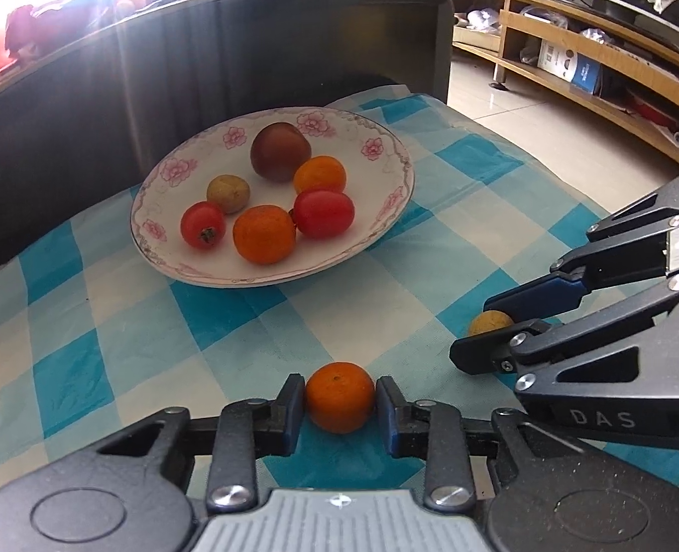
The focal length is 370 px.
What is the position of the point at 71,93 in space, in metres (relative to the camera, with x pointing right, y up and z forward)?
(-0.186, 0.131, 0.188)

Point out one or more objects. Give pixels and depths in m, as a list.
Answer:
- checked cloth (246, 320): 0.196 m
- small orange (339, 397): 0.135 m

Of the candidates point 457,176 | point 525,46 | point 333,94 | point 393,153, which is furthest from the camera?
point 525,46

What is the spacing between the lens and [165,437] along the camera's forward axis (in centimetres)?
7.4

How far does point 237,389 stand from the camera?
0.561 ft

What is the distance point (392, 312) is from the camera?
0.638 feet

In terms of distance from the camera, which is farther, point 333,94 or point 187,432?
point 333,94

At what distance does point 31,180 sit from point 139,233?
0.416 ft

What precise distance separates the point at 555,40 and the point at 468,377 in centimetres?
116.8

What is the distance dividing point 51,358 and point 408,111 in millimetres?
345

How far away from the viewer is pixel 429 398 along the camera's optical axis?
0.162 metres

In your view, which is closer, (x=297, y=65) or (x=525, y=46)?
(x=297, y=65)

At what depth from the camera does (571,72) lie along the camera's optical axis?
2.951 ft

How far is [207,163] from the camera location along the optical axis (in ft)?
0.882

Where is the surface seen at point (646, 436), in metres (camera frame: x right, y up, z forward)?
(0.074, -0.037, 0.060)

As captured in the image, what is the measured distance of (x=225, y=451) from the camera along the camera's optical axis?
7.1 cm

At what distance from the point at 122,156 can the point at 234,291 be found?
0.516ft

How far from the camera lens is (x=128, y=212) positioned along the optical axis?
0.822 ft
